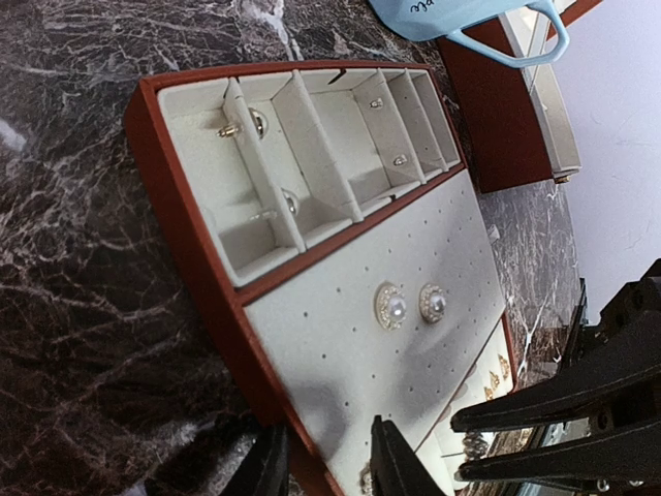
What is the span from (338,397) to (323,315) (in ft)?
0.085

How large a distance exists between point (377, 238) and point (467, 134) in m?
0.177

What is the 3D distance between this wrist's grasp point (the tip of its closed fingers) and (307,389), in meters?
0.016

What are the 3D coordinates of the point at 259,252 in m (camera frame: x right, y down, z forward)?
(-0.018, 0.001, 0.104)

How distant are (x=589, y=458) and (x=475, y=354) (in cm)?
9.3

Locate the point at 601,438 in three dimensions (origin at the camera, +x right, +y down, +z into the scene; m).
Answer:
(0.082, 0.055, 0.070)

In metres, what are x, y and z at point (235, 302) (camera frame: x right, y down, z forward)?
(-0.021, 0.013, 0.084)

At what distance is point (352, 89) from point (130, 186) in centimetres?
10.4

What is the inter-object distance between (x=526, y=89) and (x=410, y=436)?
230 mm

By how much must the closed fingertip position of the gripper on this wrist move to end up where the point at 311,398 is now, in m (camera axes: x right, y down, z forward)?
(-0.005, -0.012, 0.002)

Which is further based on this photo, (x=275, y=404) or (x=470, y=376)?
(x=470, y=376)

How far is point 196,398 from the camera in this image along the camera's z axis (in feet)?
0.310

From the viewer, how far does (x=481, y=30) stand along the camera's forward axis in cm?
21.3

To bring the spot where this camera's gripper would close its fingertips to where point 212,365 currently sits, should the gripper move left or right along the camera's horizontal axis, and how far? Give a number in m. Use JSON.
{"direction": "left", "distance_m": 0.035}

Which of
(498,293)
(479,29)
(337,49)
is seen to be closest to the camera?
(337,49)

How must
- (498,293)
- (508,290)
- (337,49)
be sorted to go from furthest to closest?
(508,290), (498,293), (337,49)

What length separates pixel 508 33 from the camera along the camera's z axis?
20.2 centimetres

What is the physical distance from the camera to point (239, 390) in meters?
0.104

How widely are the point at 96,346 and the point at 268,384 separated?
4.7 centimetres

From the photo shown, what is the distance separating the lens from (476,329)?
16.5cm

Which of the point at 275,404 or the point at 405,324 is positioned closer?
the point at 275,404

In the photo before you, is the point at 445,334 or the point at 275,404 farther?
the point at 445,334

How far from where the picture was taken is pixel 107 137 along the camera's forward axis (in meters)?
0.086

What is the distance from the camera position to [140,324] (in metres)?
0.087

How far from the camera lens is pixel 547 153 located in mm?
206

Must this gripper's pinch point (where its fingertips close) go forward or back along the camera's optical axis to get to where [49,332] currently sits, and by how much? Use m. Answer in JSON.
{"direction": "back", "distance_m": 0.022}

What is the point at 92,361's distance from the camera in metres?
0.077
